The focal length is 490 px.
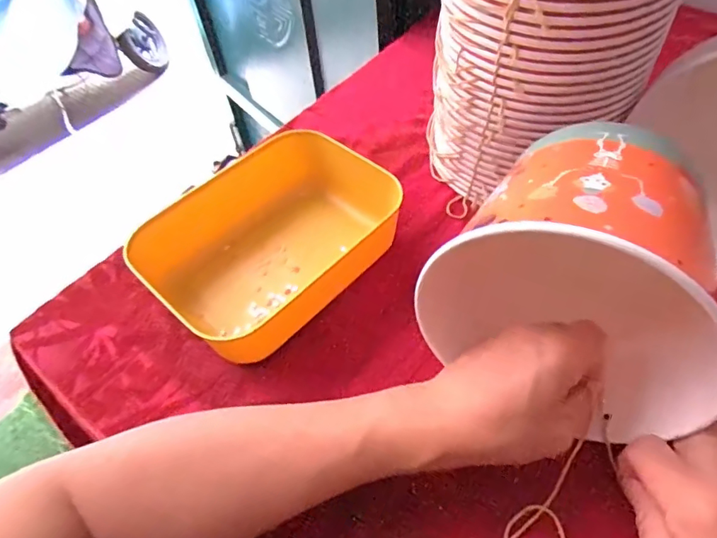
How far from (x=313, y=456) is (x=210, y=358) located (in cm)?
13.4

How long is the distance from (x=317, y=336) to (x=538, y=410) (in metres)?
0.180

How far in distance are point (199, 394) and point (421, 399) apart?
167 millimetres

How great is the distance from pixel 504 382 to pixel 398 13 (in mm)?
534

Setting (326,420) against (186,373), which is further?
(186,373)

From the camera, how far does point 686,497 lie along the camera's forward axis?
0.233m

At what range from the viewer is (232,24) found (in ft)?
3.742

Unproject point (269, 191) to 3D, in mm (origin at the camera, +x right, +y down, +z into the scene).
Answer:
(-78, -69, 438)

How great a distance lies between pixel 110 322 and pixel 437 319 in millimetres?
258

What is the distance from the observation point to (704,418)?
24.6cm

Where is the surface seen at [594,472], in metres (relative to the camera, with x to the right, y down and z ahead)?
(0.143, 0.123, 0.294)

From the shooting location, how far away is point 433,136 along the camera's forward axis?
458 mm

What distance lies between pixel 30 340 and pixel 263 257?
192mm

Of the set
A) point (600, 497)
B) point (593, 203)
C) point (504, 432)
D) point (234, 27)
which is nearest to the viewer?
point (593, 203)

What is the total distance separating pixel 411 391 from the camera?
0.291 m

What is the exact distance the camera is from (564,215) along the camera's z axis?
228 mm

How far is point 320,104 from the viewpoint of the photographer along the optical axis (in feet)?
1.863

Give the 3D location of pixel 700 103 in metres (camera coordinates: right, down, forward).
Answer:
(0.344, -0.166, 0.478)

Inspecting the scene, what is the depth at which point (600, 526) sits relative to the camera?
278 mm

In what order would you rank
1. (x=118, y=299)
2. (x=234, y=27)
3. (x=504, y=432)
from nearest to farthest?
1. (x=504, y=432)
2. (x=118, y=299)
3. (x=234, y=27)

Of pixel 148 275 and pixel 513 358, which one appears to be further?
pixel 148 275

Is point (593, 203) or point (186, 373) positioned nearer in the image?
point (593, 203)

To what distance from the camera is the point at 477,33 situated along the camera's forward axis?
12.99 inches
